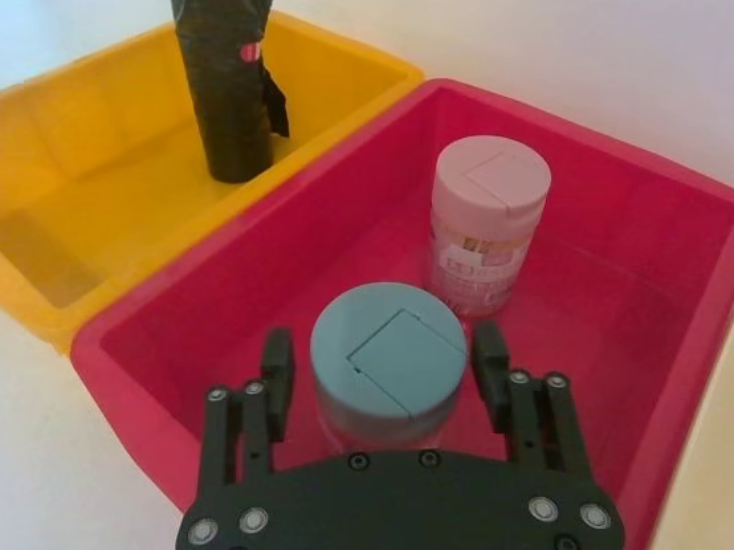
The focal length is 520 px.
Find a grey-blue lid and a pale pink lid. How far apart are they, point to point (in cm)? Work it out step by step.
Grey-blue lid: at (388, 361), depth: about 15.5 cm
Pale pink lid: at (489, 179), depth: about 21.7 cm
Offset in the image plane: about 7.5 cm
Depth offset = 21.7 - 15.5 = 6.2 cm
Distance = sqrt(offset in the image plane^2 + depth offset^2) = sqrt(7.5^2 + 6.2^2) = 9.7 cm
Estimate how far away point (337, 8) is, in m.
0.404
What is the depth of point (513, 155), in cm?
22.6
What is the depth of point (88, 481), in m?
0.210
